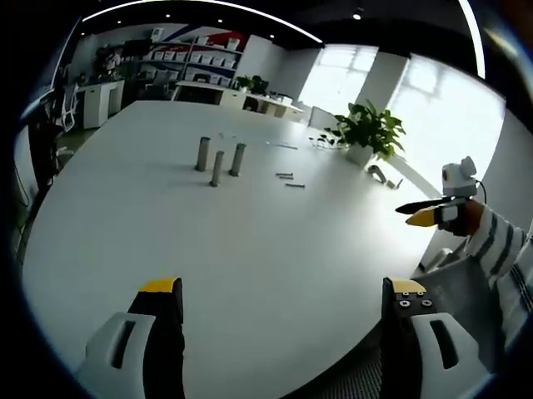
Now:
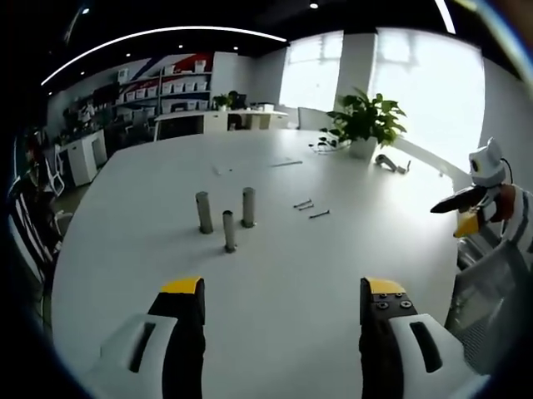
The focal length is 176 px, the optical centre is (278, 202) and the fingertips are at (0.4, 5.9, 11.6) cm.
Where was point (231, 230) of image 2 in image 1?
[219, 166]
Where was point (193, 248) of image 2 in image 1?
[184, 179]
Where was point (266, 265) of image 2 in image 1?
[237, 202]
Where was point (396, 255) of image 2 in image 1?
[357, 247]
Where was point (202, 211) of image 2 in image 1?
[202, 151]
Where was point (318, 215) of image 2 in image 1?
[293, 185]
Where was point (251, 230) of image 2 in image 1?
[234, 178]
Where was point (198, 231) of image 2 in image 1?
[193, 168]
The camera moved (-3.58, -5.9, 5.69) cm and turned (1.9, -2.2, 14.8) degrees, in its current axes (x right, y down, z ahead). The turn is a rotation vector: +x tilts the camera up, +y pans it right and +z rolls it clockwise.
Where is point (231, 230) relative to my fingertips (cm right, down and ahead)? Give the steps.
Same point in image 1: (219, 166)
Lens distortion: small
Without the rotation = (219, 166) rotated by (-1.9, 2.2, -14.8) degrees = (220, 187)
Disparity in y = 187 - 230 = -43 px
Pixels from centre = 187 - 202 = -15 px
Depth = (focal length * move down - pixels from centre * move ahead) / disparity = (176 * (-5.9) - (-15) * 5.69) / (-43) = (-1038.4 - (-85.35)) / (-43) = -953.05 / (-43) = 22.2 cm
Right of the camera ~ -6.2 cm
Down from the camera ~ 3.6 cm
Offset = (right, down, depth) - fingertips = (-6.2, 3.6, 22.2) - (0.4, 5.9, 11.6) = (-6.6, -2.3, 10.6) cm
Is that point where the fingertips would close? no
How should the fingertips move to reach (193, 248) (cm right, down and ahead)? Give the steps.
Same point in image 1: (184, 179)
Lens distortion: too large to triangulate
Depth by eye ~ 23.1 cm
Right of the camera ~ -12.5 cm
Down from the camera ~ 6.7 cm
Offset = (right, down, depth) - fingertips = (-12.5, 6.7, 23.1) - (0.4, 5.9, 11.6) = (-12.9, 0.8, 11.5) cm
Is that point where the fingertips would close? no
